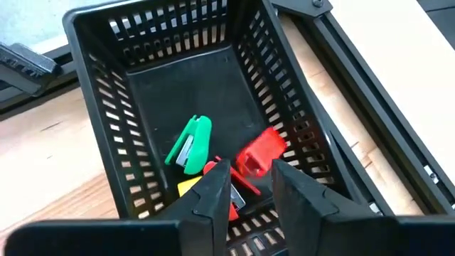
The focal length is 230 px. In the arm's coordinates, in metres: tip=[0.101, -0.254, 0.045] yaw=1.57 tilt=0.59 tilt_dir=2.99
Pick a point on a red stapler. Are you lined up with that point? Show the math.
Red stapler: pixel (261, 151)
Going straight down, the gripper lands at: (238, 171)
Gap right in the image ~ 0.013 m
Gap up in the image ~ 0.013 m
Image right, in the arm's axes = (cos(yaw), sin(yaw)) = (cos(1.57), sin(1.57)) = (0.001, 1.000)
Image up, in the arm's axes = (-sin(yaw), cos(yaw)) = (-1.000, 0.001)
Move = gap right * image right + gap up * image up = 0.013 * (0.001, 1.000) + 0.013 * (-1.000, 0.001) = (-0.013, 0.013) m
New position = tip + move = (0.101, -0.254) + (-0.013, 0.013) = (0.088, -0.241) m
Length of the move = sqrt((-0.013)**2 + 0.013**2) = 0.018 m
Lined up (within 0.02 m)? 0.018 < 0.02, so yes
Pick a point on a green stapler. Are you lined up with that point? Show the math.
Green stapler: pixel (193, 143)
Going straight down, the gripper lands at: (238, 171)
Gap right in the image ~ -0.030 m
Gap up in the image ~ 0.018 m
Image right, in the arm's axes = (cos(yaw), sin(yaw)) = (cos(1.57), sin(1.57)) = (0.001, 1.000)
Image up, in the arm's axes = (-sin(yaw), cos(yaw)) = (-1.000, 0.001)
Move = gap right * image right + gap up * image up = -0.030 * (0.001, 1.000) + 0.018 * (-1.000, 0.001) = (-0.018, -0.030) m
New position = tip + move = (0.101, -0.254) + (-0.018, -0.030) = (0.083, -0.284) m
Length of the move = sqrt((-0.018)**2 + (-0.030)**2) = 0.035 m
Lined up (within 0.02 m)? 0.035 >= 0.02, so no
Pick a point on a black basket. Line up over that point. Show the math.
Black basket: pixel (129, 121)
Going straight down, the gripper lands at: (238, 171)
Gap right in the image ~ -0.070 m
Gap up in the image ~ 0.029 m
Image right, in the arm's axes = (cos(yaw), sin(yaw)) = (cos(1.57), sin(1.57)) = (0.001, 1.000)
Image up, in the arm's axes = (-sin(yaw), cos(yaw)) = (-1.000, 0.001)
Move = gap right * image right + gap up * image up = -0.070 * (0.001, 1.000) + 0.029 * (-1.000, 0.001) = (-0.029, -0.070) m
New position = tip + move = (0.101, -0.254) + (-0.029, -0.070) = (0.072, -0.324) m
Length of the move = sqrt((-0.029)**2 + (-0.070)**2) = 0.076 m
Lined up already (within 0.02 m)? 0.076 >= 0.02, so no
